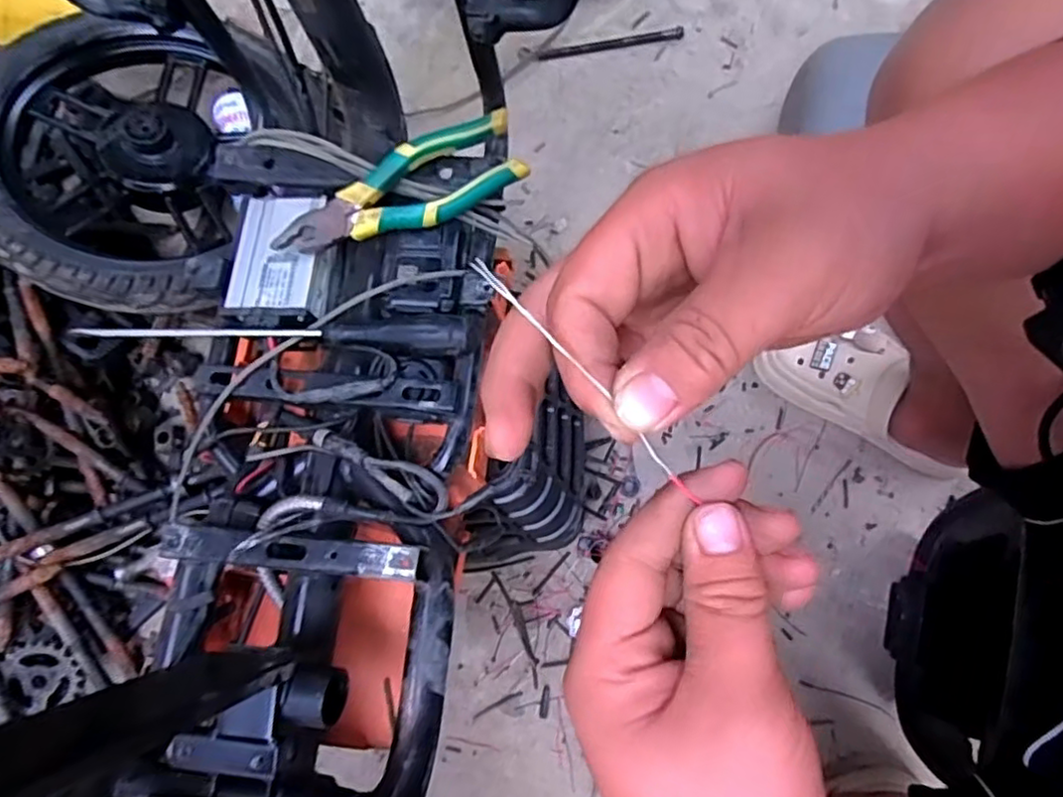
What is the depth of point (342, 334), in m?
0.472
